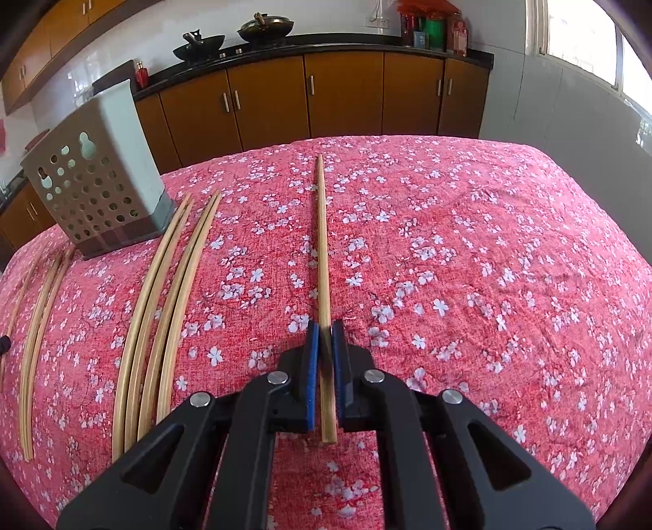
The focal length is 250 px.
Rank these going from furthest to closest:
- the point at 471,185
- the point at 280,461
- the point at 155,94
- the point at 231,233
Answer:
the point at 155,94
the point at 471,185
the point at 231,233
the point at 280,461

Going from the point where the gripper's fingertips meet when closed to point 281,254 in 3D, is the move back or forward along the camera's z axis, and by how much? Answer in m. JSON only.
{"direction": "forward", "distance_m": 0.041}

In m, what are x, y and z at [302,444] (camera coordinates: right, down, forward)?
(-0.010, 0.081, 0.092)

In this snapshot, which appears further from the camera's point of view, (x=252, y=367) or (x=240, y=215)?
(x=240, y=215)

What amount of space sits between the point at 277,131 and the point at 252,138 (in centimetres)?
14.0

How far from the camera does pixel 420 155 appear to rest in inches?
10.62

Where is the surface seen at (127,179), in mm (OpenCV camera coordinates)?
(-158, -69, 146)

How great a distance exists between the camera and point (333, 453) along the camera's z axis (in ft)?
0.290

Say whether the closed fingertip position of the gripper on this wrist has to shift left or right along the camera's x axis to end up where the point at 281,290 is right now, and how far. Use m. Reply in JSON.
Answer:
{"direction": "left", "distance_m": 0.027}

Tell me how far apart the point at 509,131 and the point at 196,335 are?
172.5cm

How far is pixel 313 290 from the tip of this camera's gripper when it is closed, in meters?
0.030

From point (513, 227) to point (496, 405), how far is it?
0.538ft

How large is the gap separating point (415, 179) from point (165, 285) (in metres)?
0.239

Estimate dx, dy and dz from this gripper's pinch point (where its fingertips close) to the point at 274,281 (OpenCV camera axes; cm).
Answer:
(-3.3, -2.7, 2.6)

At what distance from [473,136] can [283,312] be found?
6.040ft

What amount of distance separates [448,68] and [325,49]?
0.710m

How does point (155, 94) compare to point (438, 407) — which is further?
point (155, 94)

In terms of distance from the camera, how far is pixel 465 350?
114 mm

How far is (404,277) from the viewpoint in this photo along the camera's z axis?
0.150 meters

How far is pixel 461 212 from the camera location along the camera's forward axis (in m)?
0.195

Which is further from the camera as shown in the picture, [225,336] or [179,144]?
[179,144]

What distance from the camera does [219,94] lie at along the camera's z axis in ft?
3.132

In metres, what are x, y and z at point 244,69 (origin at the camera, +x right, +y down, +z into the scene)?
(-0.387, -0.938, 0.887)

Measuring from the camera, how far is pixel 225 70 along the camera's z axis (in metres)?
0.867

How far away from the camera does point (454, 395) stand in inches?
2.53

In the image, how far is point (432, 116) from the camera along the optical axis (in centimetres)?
122.3

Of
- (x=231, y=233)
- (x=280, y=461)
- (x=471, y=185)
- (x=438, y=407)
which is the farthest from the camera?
(x=471, y=185)
